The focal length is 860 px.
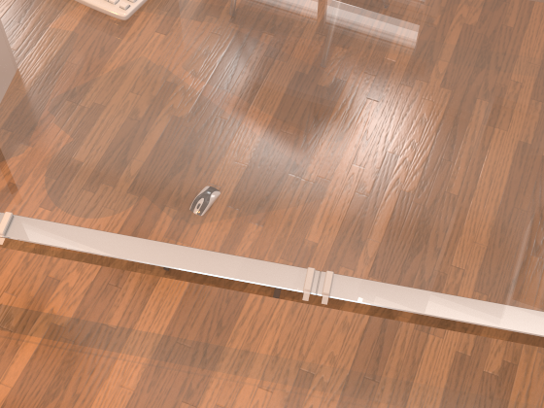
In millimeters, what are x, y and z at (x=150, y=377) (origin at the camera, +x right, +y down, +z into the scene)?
(-337, 480, 2422)

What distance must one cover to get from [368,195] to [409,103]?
0.93 feet

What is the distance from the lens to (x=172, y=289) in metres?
2.57

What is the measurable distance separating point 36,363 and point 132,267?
0.81 m

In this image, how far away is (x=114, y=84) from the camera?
2020mm

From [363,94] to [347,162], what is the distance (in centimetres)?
20

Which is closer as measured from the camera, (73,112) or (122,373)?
(73,112)

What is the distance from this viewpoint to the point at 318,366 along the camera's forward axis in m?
2.44

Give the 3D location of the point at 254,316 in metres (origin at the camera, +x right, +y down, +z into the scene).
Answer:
(-0.05, 0.33, 2.52)

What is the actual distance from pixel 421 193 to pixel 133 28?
0.82m

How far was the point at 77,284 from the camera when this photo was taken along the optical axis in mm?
2579

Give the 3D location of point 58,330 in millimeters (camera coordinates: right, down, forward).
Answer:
(-605, 360, 2499)

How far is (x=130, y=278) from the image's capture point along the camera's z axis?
2.59 m

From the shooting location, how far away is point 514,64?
2.07 meters

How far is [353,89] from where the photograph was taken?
2018 millimetres

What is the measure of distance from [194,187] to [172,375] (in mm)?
766

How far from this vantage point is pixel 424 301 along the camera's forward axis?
172cm

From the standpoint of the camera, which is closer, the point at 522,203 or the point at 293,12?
the point at 522,203

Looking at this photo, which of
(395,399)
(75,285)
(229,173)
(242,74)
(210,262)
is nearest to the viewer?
(210,262)

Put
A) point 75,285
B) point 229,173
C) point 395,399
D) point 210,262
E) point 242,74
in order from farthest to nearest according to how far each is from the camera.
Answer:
point 75,285
point 395,399
point 242,74
point 229,173
point 210,262

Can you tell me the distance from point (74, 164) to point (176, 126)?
0.24 meters

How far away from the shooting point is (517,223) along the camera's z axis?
182cm

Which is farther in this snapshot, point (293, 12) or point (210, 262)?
point (293, 12)
